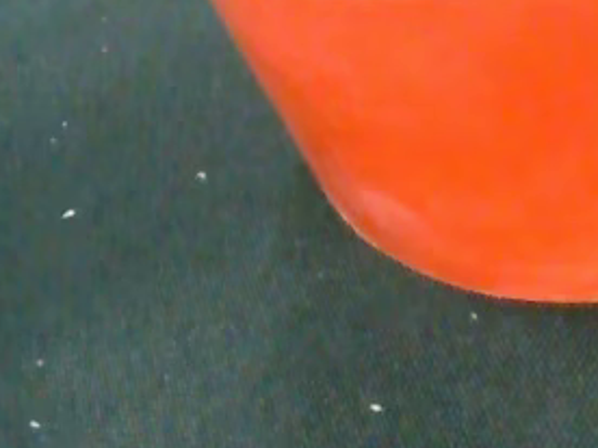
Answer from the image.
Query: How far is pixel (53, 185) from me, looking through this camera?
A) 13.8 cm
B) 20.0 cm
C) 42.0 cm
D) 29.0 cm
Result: B) 20.0 cm
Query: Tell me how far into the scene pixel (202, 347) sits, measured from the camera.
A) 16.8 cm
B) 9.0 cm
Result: A) 16.8 cm
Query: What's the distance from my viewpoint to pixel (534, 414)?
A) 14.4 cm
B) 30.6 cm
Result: A) 14.4 cm
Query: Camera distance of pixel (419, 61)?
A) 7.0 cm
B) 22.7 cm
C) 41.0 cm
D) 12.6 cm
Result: D) 12.6 cm
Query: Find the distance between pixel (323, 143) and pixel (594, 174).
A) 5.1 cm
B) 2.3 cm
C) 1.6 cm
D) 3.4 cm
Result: D) 3.4 cm
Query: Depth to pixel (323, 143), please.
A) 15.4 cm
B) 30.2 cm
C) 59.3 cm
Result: A) 15.4 cm
